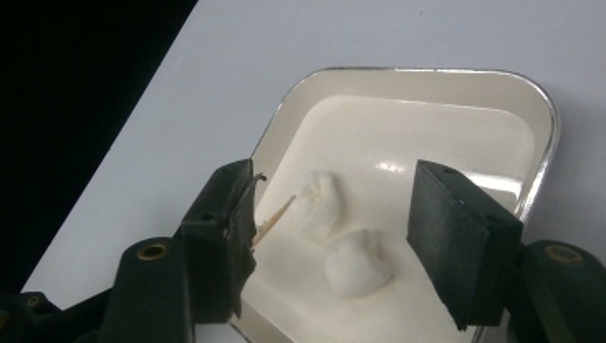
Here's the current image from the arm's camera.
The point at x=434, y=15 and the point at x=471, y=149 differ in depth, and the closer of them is the point at x=471, y=149.
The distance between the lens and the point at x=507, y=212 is 0.075 m.
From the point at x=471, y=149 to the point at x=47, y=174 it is 0.682 m.
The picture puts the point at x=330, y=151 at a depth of 0.210 m.
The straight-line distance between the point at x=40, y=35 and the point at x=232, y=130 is 0.472 m.
